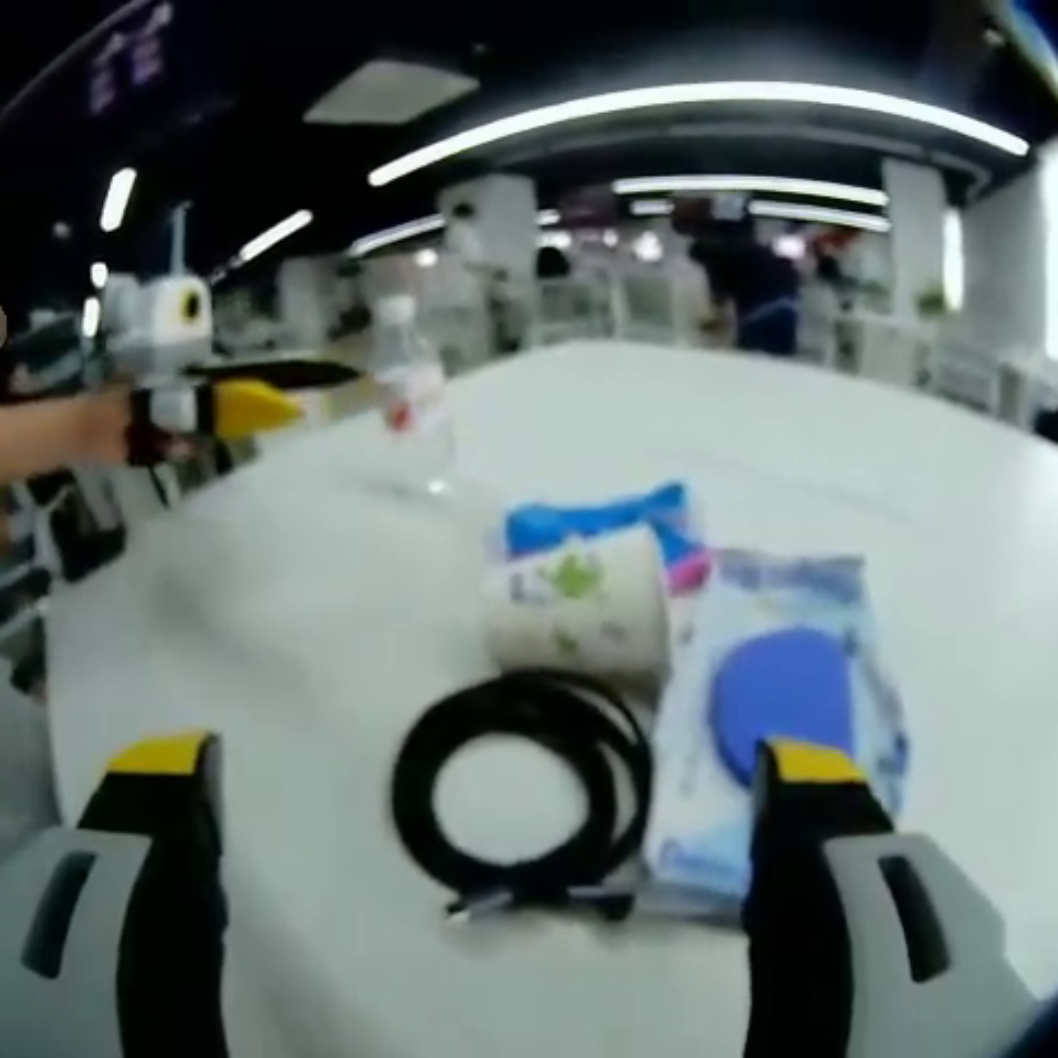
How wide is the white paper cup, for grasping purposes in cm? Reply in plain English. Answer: Measured across, the white paper cup comes to 8.1 cm.
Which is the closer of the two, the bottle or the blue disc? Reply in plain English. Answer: Depth-wise, of the bottle and the blue disc, the nearer is the blue disc.
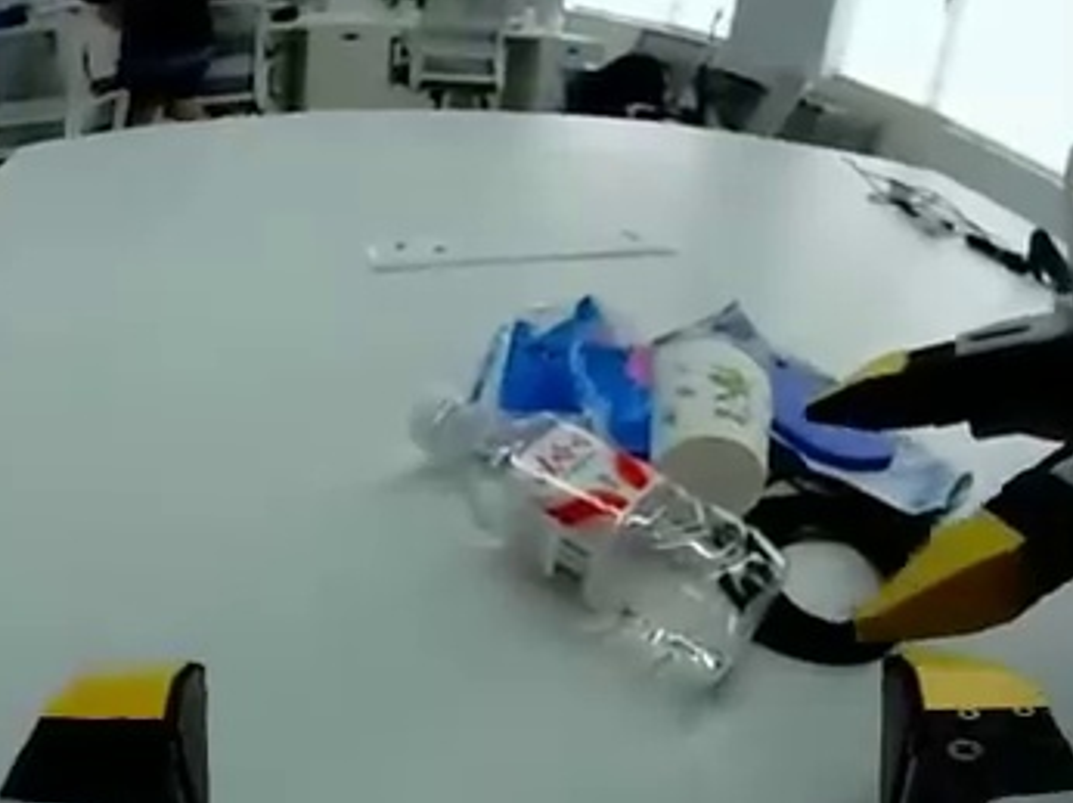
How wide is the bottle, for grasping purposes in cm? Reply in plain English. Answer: Measured across, the bottle comes to 6.1 cm.
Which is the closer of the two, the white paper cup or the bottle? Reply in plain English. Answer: Depth-wise, of the white paper cup and the bottle, the nearer is the bottle.
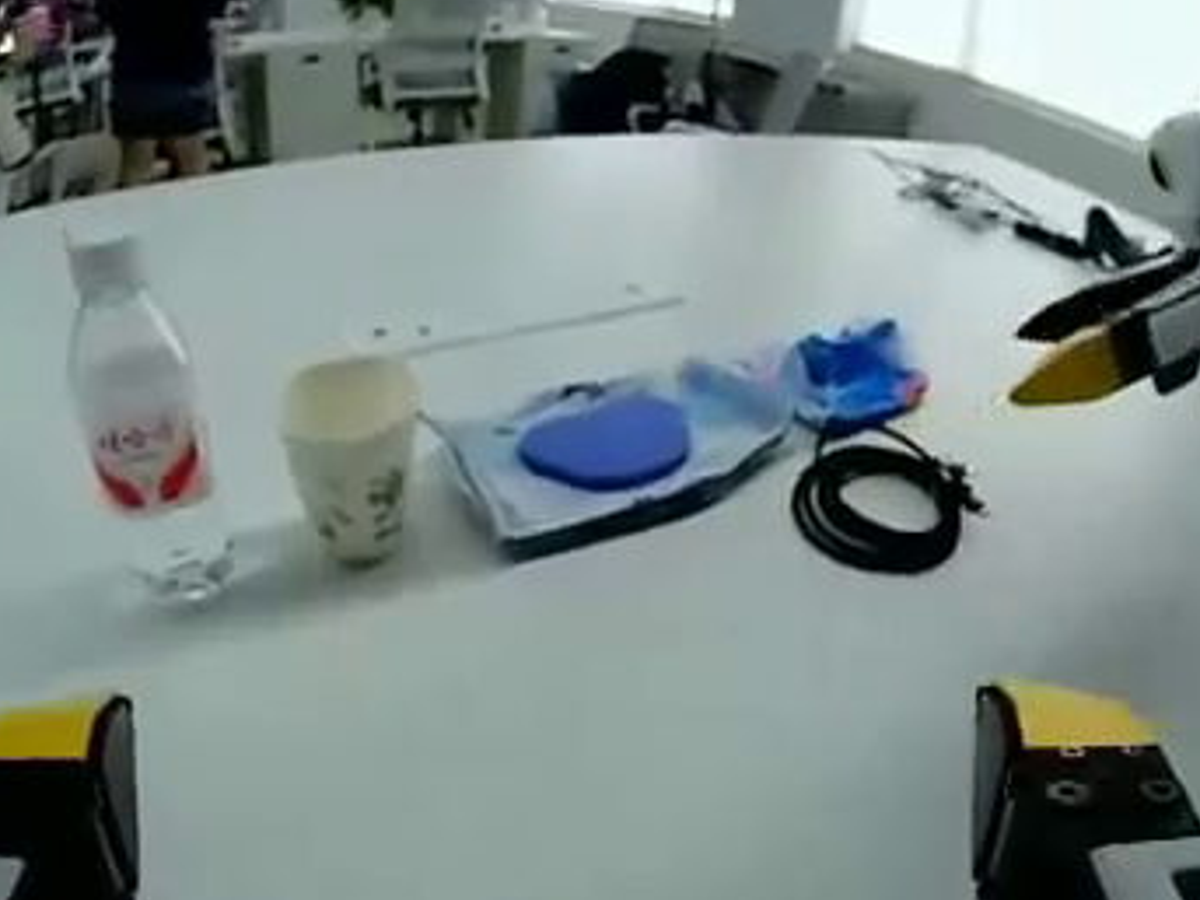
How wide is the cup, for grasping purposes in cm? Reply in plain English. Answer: Measured across, the cup comes to 5.4 cm.
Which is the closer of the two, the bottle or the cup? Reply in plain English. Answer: Depth-wise, of the bottle and the cup, the nearer is the bottle.
